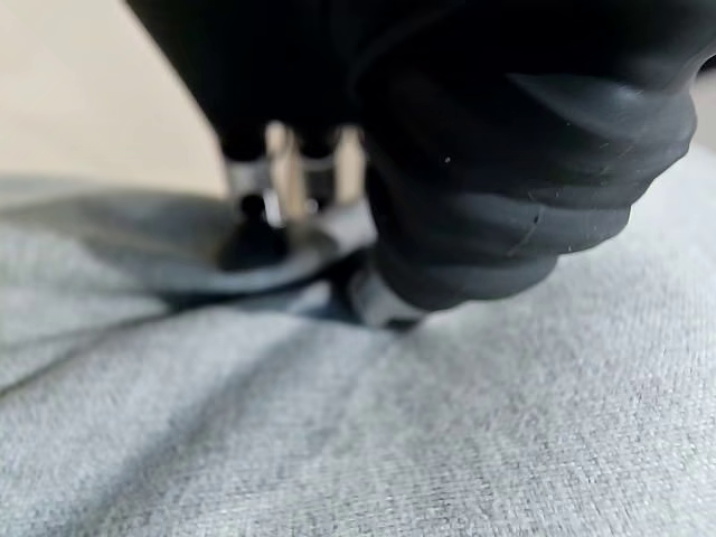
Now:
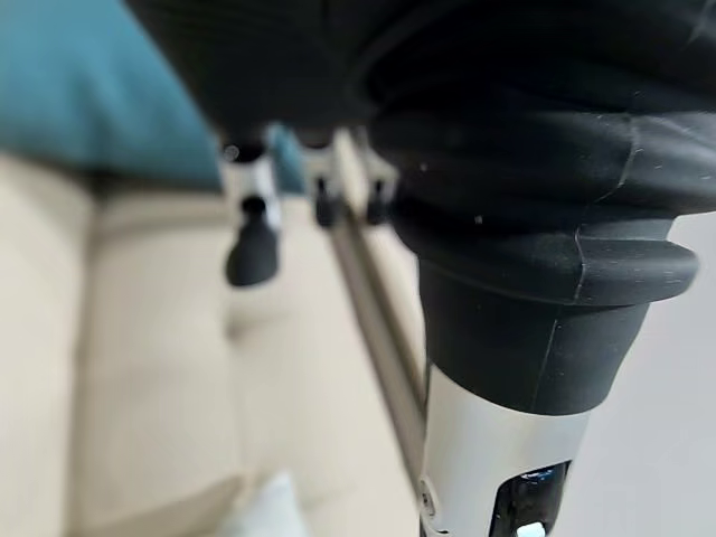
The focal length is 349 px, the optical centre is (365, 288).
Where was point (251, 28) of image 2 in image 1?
on the gripper
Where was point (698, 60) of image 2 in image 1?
on the gripper
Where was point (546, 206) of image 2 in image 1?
on the gripper
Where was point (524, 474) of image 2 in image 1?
moved
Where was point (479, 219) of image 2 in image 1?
on the gripper
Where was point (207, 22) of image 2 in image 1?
on the gripper
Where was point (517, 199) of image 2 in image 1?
on the gripper
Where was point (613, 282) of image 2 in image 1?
on the gripper
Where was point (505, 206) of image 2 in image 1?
on the gripper
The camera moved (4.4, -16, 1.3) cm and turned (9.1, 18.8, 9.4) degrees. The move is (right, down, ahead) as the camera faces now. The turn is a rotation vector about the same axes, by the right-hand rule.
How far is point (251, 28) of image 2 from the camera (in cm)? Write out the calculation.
Same point in image 1: it moves with the camera, so can't triangulate
Depth ≈ 6.3 cm
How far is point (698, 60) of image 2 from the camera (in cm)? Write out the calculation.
Same point in image 1: it moves with the camera, so can't triangulate
Depth ≈ 5.2 cm
